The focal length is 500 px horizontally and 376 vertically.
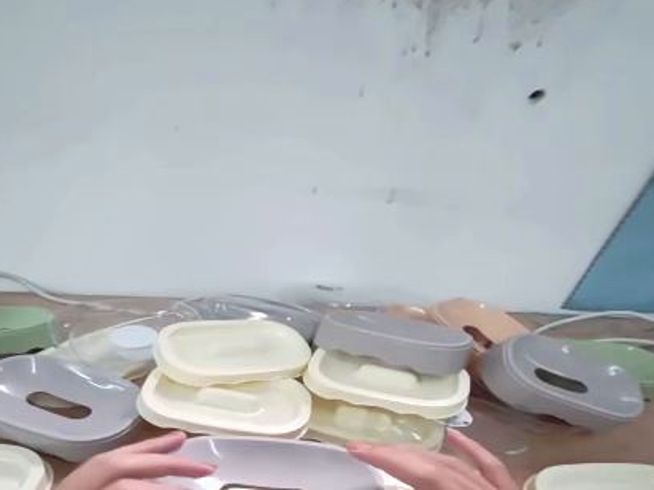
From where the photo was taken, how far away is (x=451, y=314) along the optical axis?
0.53 metres

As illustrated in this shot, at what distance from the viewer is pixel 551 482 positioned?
33.2cm

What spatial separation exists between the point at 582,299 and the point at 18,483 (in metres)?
0.68

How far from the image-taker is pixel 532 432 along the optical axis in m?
0.40

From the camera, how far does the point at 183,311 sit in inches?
19.23

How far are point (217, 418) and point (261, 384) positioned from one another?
0.190ft

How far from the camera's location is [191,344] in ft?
1.32

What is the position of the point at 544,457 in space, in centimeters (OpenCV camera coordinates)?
(17.8, 22.1, 37.5)

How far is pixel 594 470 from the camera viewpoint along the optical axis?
0.35 metres

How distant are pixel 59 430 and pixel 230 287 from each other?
1.015 ft

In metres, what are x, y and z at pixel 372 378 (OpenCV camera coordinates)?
(0.039, 0.143, 0.401)

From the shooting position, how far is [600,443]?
0.40m

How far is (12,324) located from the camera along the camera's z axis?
41.6 cm

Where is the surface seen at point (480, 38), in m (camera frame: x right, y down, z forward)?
(0.126, -0.219, 0.532)

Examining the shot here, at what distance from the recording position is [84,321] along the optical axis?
481 millimetres
